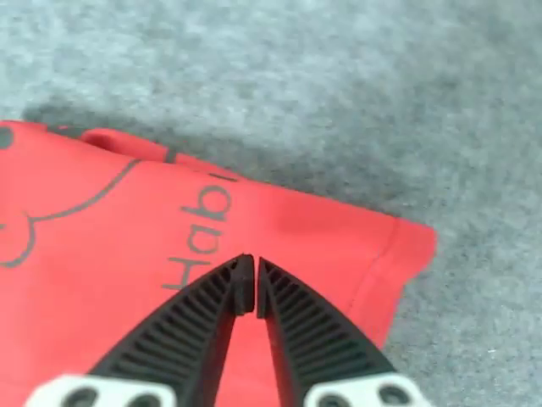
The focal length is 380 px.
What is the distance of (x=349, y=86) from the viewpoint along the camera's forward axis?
15.5cm

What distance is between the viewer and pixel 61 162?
0.449ft

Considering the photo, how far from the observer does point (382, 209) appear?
0.171 m

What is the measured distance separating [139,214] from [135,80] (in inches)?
2.11

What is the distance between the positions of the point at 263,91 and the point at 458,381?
174 millimetres

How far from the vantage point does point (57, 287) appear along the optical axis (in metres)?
0.147

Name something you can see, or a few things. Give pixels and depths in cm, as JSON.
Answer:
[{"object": "red shirt", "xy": [102, 246], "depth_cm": 14.6}]

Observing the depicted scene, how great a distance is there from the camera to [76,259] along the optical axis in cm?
14.6

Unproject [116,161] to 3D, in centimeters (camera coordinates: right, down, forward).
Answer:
(-5.9, -1.5, 13.9)

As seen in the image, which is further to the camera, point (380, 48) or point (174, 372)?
point (380, 48)

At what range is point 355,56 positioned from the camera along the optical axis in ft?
0.497

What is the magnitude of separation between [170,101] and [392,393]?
12.9 cm

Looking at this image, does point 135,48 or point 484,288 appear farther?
point 484,288

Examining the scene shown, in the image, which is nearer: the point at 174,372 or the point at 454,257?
the point at 174,372

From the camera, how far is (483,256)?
0.583ft

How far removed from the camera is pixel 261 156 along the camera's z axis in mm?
163

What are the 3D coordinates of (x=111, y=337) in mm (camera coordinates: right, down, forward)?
(-67, 53, 153)

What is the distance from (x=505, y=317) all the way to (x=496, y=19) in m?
0.136
